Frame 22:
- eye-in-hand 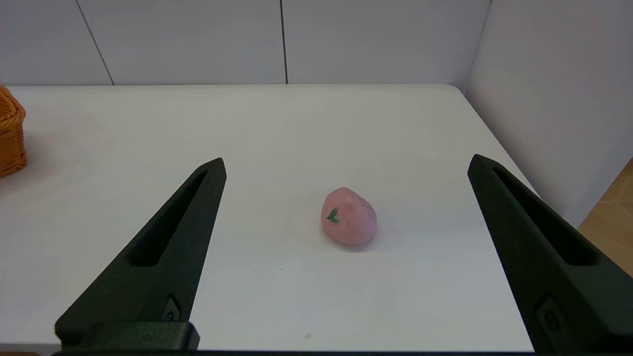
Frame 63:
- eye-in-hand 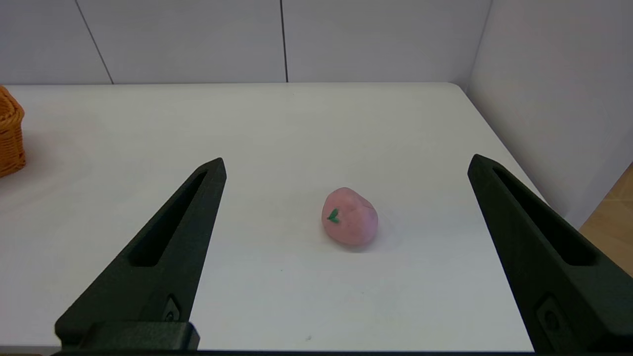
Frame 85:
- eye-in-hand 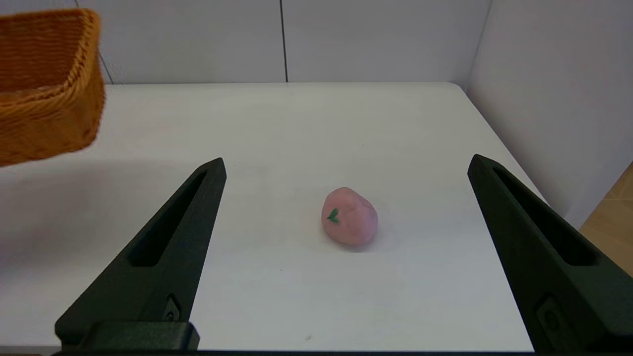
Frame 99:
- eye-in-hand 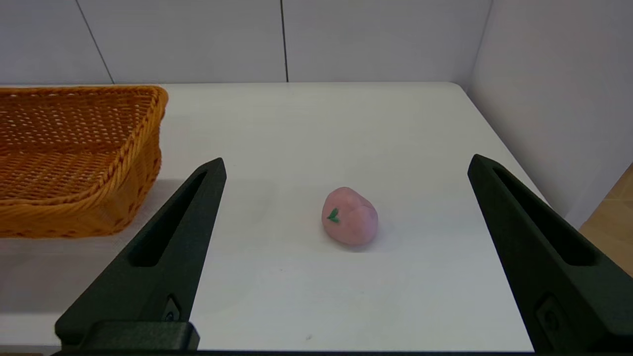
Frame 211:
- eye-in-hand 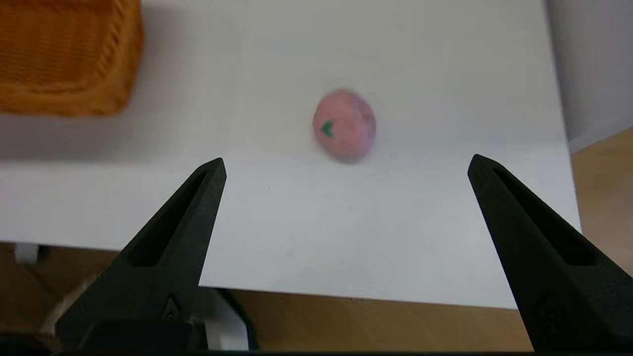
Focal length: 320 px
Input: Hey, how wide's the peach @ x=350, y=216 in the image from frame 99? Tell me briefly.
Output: 7 centimeters, roughly.
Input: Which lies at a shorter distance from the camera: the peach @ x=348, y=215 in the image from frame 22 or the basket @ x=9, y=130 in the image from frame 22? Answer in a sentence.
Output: The peach is in front.
